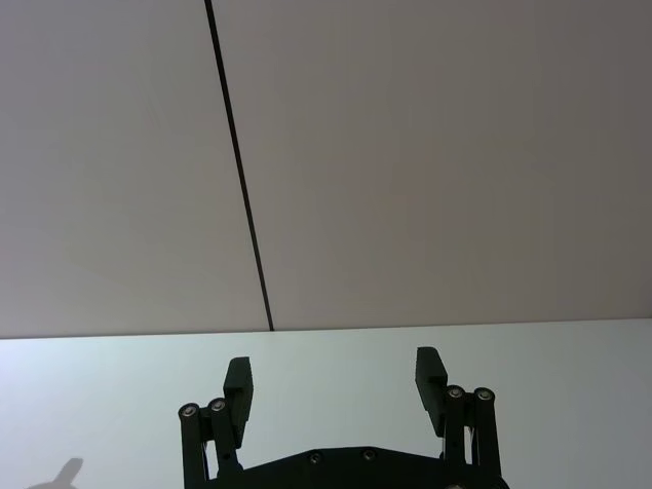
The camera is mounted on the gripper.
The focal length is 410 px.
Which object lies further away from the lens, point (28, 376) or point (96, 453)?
point (28, 376)

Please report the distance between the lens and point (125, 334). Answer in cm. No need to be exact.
45

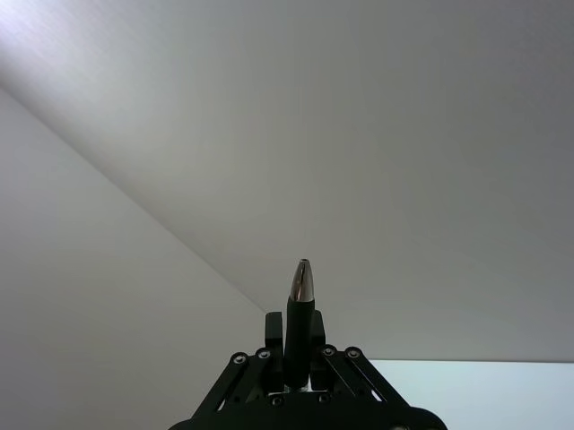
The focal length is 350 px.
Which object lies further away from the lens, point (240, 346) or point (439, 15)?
point (240, 346)

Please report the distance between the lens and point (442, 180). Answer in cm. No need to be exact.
30

